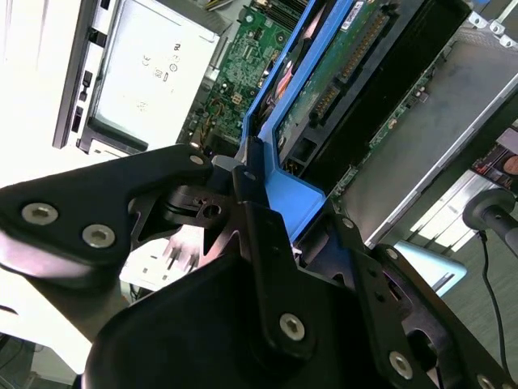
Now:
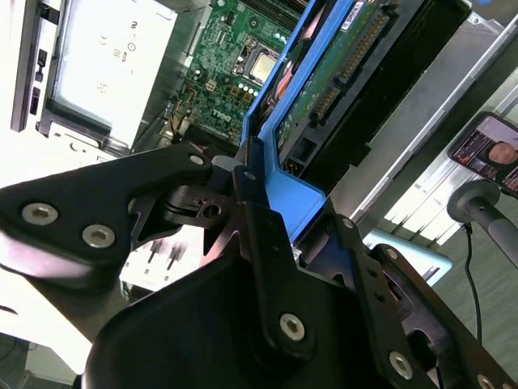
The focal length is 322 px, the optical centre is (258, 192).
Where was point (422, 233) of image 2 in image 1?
[437, 240]
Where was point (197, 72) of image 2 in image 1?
[224, 85]
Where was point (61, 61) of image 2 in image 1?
[104, 82]
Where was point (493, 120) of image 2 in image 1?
[511, 131]
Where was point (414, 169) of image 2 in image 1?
[442, 184]
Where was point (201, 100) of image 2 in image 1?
[226, 112]
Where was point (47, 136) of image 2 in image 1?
[87, 153]
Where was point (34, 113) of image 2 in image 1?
[75, 130]
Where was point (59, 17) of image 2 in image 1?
[106, 40]
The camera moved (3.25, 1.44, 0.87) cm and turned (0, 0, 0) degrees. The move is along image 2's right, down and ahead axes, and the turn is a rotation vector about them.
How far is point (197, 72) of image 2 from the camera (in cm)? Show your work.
Same point in image 1: (224, 85)
Lens distortion: small
Without the rotation = (224, 85) rotated by (0, 0, 0) degrees = (224, 85)
Shift in x = 224 - 197 = 27 px
Pixels from centre = 224 - 258 = -34 px
Depth = (focal length * move right - pixels from centre * move ahead) / shift = (322 * 3.25 - (-34) * 0.87) / 27 = (1046.5 - (-29.58)) / 27 = 1076.08 / 27 = 39.9 cm
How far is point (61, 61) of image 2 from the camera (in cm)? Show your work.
Same point in image 1: (104, 82)
Lens distortion: small
Without the rotation = (104, 82) rotated by (0, 0, 0) degrees = (104, 82)
Shift in x = 104 - 61 = 43 px
Pixels from centre = 104 - 258 = -154 px
Depth = (focal length * move right - pixels from centre * move ahead) / shift = (322 * 3.25 - (-154) * 0.87) / 43 = (1046.5 - (-133.98)) / 43 = 1180.48 / 43 = 27.5 cm
